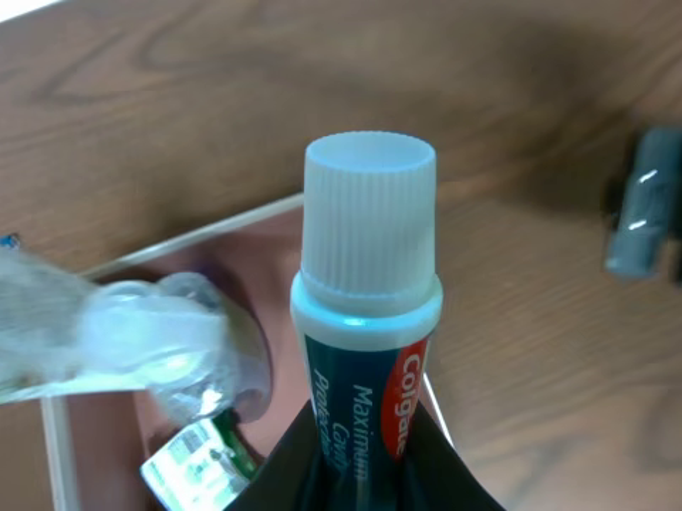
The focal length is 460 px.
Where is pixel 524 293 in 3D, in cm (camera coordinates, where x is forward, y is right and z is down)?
(32.6, 13.2, 2.7)

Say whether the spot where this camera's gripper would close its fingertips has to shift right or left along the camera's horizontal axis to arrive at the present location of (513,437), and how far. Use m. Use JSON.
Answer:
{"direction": "right", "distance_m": 0.112}

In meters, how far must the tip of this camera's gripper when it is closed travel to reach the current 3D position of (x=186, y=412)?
0.159

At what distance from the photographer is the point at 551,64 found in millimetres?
382

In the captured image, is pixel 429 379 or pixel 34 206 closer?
pixel 429 379

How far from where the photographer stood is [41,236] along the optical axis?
37.3 cm

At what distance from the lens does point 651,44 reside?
0.379 metres

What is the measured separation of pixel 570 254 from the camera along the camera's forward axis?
0.331 meters

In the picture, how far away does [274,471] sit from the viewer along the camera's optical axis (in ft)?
0.226

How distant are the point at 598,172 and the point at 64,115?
0.448 m

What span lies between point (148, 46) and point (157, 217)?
172 mm

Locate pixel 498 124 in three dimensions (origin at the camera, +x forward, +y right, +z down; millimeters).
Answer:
(369, 127, -106)

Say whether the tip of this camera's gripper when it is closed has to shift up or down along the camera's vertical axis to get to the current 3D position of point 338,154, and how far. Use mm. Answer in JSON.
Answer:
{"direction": "up", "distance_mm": 46}

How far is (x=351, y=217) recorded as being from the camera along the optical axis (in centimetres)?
5.2

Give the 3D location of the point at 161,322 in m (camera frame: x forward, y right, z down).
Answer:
(0.175, -0.067, 0.025)

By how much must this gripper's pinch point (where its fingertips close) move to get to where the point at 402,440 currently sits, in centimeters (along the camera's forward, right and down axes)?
(-2.6, 0.8, -0.6)

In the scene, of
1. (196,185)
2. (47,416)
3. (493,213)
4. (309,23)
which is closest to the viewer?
(47,416)

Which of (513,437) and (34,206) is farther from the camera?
(34,206)

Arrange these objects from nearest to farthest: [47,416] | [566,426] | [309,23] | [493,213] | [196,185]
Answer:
[47,416] < [566,426] < [493,213] < [196,185] < [309,23]

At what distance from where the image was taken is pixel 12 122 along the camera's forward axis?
0.410 metres

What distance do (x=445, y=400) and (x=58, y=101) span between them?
0.411 metres

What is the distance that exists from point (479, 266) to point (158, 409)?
0.250m

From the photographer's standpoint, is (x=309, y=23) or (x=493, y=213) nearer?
(x=493, y=213)

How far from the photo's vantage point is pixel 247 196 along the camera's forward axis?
0.368 metres

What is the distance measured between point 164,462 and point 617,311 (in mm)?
317

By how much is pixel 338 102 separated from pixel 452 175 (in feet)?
0.375

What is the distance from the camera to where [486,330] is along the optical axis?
32.1cm
